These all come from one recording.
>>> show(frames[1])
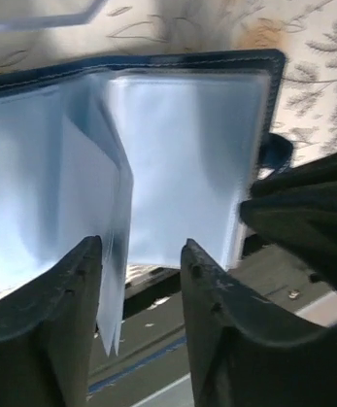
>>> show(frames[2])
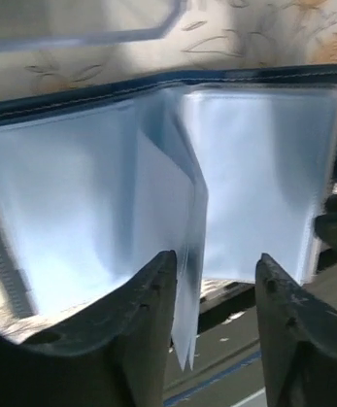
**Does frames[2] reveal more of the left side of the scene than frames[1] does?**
yes

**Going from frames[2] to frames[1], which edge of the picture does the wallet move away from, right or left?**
right

